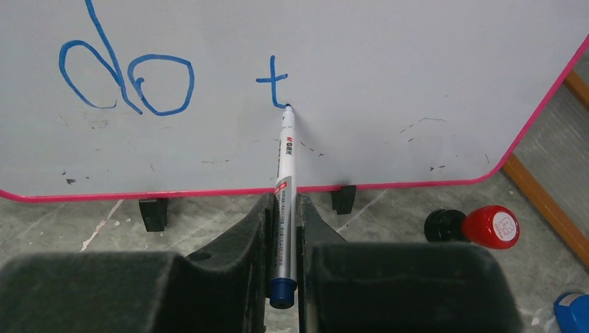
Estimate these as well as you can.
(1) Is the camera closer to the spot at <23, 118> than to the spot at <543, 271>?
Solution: Yes.
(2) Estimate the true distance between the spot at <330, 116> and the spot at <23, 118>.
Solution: Around 7.5 inches.
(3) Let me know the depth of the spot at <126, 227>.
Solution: Around 9.6 inches.
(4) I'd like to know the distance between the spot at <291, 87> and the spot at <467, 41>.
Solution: Around 4.7 inches.
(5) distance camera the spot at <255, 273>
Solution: Around 3.3 inches.
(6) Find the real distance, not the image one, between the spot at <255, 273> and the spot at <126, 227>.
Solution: Around 8.1 inches.
